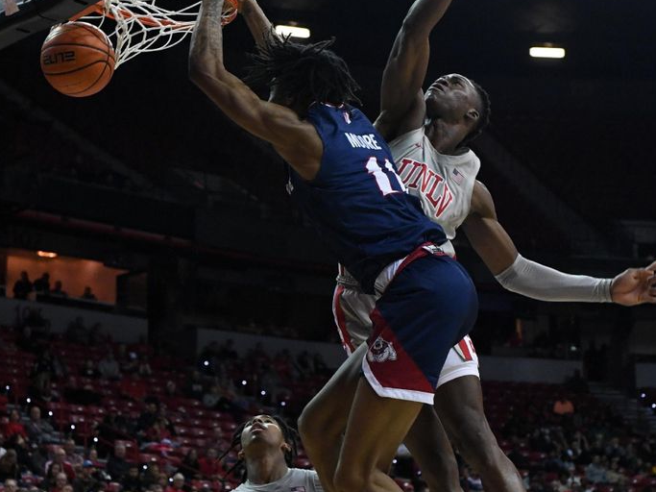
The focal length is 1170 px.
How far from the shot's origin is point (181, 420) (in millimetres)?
17989

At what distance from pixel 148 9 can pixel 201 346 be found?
18203 mm

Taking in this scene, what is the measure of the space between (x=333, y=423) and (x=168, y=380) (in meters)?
16.8

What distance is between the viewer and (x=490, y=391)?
80.0 feet

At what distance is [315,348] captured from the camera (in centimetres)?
2531

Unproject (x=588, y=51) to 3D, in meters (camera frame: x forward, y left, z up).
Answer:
(27.36, -6.11, 4.57)

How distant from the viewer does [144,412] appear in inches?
666

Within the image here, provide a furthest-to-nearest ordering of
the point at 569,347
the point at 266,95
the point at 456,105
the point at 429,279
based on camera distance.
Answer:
the point at 569,347
the point at 266,95
the point at 456,105
the point at 429,279

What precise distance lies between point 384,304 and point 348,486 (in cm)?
61

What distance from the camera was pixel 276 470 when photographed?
5.60 meters

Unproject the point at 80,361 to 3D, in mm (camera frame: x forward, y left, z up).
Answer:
(19541, 4143, -1936)

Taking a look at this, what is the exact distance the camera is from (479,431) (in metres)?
4.28

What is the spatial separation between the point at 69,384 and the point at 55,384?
0.29 meters

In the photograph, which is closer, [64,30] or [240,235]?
[64,30]

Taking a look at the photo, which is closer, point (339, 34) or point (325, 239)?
point (325, 239)

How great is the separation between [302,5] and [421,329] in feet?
72.3

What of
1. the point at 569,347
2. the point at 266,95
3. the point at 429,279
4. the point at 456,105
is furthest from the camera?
the point at 569,347

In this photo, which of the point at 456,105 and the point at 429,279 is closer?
the point at 429,279

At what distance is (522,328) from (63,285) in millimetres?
11080

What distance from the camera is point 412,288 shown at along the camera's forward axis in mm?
3856

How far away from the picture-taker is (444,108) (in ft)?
15.9

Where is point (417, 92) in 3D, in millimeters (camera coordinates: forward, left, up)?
(4632, -355, 608)

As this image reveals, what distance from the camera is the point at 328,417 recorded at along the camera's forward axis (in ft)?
13.4
